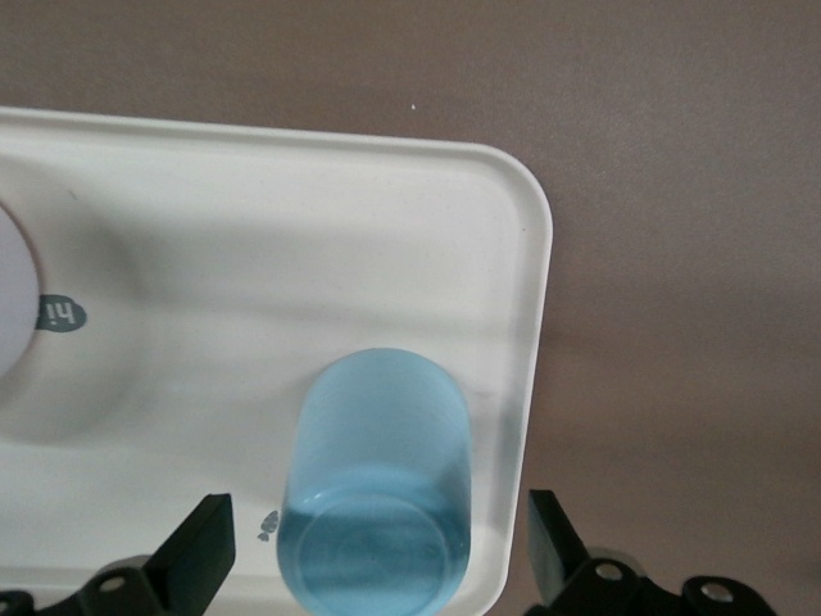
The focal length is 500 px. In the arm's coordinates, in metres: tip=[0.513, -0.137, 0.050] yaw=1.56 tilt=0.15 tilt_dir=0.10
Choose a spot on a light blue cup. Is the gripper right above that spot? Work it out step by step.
Light blue cup: at (375, 531)
Spot straight below the gripper: (383, 501)
Error right in the image ≈ -0.001 m
Error up in the image ≈ 0.014 m (measured in the arm's xy plane; from this camera angle, the point appears below the landing spot)
Image right, in the arm's axes = (cos(yaw), sin(yaw)) = (cos(1.56), sin(1.56)) = (0.011, 1.000)
Image up, in the arm's axes = (-sin(yaw), cos(yaw)) = (-1.000, 0.011)
Move = error right × image right + error up × image up = -0.001 × (0.011, 1.000) + 0.014 × (-1.000, 0.011) = (-0.014, -0.001) m
New position = tip + move = (0.513, -0.137) + (-0.014, -0.001) = (0.499, -0.138) m
Distance to move = √((-0.014)² + (-0.001)²) = 0.014 m
Lined up (within 0.02 m)? 0.014 < 0.02, so yes
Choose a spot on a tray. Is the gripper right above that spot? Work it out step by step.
Tray: at (218, 259)
Spot straight below the gripper: (383, 501)
Error right in the image ≈ -0.067 m
Error up in the image ≈ 0.074 m
Image right, in the arm's axes = (cos(yaw), sin(yaw)) = (cos(1.56), sin(1.56)) = (0.011, 1.000)
Image up, in the arm's axes = (-sin(yaw), cos(yaw)) = (-1.000, 0.011)
Move = error right × image right + error up × image up = -0.067 × (0.011, 1.000) + 0.074 × (-1.000, 0.011) = (-0.075, -0.066) m
New position = tip + move = (0.513, -0.137) + (-0.075, -0.066) = (0.438, -0.203) m
Distance to move = √((-0.075)² + (-0.066)²) = 0.100 m
Lined up (within 0.02 m)? 0.100 ≥ 0.02, so no
